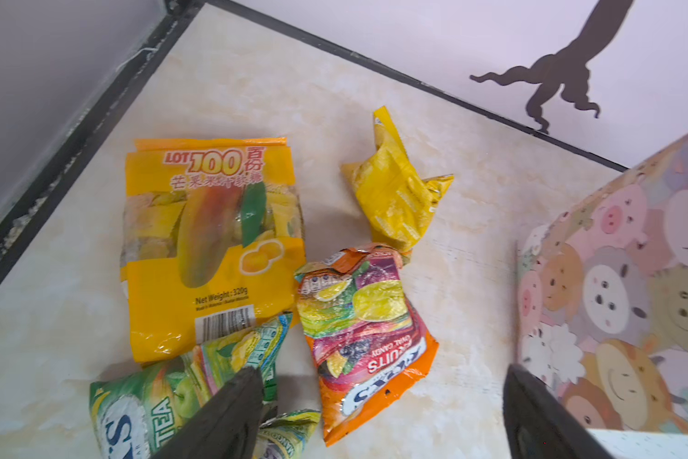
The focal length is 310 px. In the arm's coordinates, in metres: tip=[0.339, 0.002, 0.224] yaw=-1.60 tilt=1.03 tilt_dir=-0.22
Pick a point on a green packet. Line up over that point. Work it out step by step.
Green packet: at (142, 405)
Going straight down, the gripper lands at: (302, 399)
Gap right in the picture ≈ -0.107 m
Gap up in the picture ≈ -0.004 m
Picture right, in the arm's axes = (cos(yaw), sin(yaw)) = (cos(-1.60), sin(-1.60)) = (-0.029, -1.000)
Picture up, in the arm's axes = (-sin(yaw), cos(yaw)) = (1.000, -0.029)
Move = gap right × picture right + gap up × picture up = -0.107 × (-0.029, -1.000) + (-0.004) × (1.000, -0.029) = (-0.001, 0.107) m
Target = tip + move = (0.339, 0.002) + (-0.001, 0.107) = (0.338, 0.109) m
Length of the move = √((-0.001)² + 0.107²) = 0.107 m
Lined up to begin with (within 0.02 m)? 0.107 ≥ 0.02, so no
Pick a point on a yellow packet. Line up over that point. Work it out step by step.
Yellow packet: at (213, 221)
Going straight down, the gripper lands at: (302, 399)
Gap right in the picture ≈ -0.091 m
Gap up in the picture ≈ 0.116 m
Picture right, in the arm's axes = (cos(yaw), sin(yaw)) = (cos(-1.60), sin(-1.60)) = (-0.029, -1.000)
Picture up, in the arm's axes = (-sin(yaw), cos(yaw)) = (1.000, -0.029)
Move = gap right × picture right + gap up × picture up = -0.091 × (-0.029, -1.000) + 0.116 × (1.000, -0.029) = (0.119, 0.088) m
Target = tip + move = (0.339, 0.002) + (0.119, 0.088) = (0.458, 0.090) m
Length of the move = √(0.119² + 0.088²) = 0.148 m
Lined up to begin with (within 0.02 m)? 0.148 ≥ 0.02, so no
